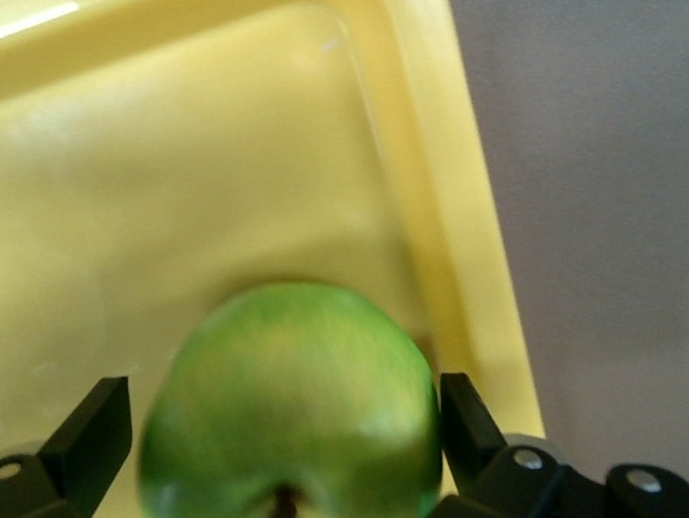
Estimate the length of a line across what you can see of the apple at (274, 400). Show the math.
Actual span ~ 7.0 cm
Edges: (155, 400), (437, 400)
Apparent span = 437 - 155 = 282 px
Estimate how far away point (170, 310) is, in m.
0.17
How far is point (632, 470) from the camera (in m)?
0.10
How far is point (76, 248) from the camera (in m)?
0.17
